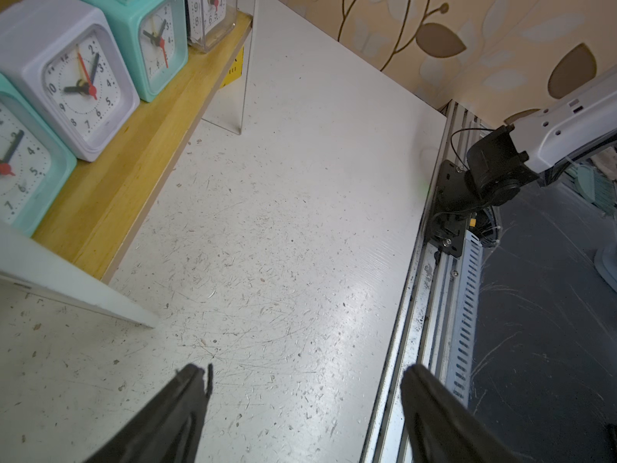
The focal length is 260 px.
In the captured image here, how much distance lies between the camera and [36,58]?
4.63 inches

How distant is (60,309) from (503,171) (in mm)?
565

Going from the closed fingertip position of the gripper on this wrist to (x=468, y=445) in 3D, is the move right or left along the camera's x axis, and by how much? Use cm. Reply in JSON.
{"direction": "right", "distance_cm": 3.8}

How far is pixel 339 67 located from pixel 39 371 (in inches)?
25.07

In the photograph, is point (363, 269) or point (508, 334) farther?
point (508, 334)

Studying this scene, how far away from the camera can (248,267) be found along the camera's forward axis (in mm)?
335

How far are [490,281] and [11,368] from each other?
2.069 feet

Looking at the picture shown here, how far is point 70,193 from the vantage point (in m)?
0.15

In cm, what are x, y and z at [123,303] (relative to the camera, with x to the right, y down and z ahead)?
(-12.6, 4.6, 17.4)

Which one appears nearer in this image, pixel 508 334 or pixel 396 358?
pixel 396 358

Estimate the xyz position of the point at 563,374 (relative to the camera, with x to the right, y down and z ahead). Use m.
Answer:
(0.415, 0.217, 0.425)

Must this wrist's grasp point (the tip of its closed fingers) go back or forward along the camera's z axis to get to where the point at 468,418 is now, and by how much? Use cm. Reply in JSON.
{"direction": "back", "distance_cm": 2.7}

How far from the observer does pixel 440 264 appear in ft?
1.43

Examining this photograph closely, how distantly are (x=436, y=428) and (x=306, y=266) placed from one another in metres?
0.29

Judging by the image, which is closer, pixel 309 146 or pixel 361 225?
pixel 361 225

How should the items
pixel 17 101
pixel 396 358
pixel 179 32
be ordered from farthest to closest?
pixel 396 358 → pixel 179 32 → pixel 17 101

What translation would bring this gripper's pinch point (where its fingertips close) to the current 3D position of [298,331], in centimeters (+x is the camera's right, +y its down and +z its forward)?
(-1.2, 6.7, 22.9)

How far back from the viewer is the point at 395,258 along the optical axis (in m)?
0.41

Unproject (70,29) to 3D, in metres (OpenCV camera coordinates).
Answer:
(-0.120, -0.095, 0.128)

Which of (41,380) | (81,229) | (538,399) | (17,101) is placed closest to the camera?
(17,101)

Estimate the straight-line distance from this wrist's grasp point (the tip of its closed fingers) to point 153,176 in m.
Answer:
0.16

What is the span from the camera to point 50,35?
0.12m

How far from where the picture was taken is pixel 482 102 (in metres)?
0.64

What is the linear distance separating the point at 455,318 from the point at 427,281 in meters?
0.06

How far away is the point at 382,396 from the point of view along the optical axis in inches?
12.85

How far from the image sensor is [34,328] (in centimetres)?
24.8

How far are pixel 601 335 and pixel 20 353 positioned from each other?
860mm
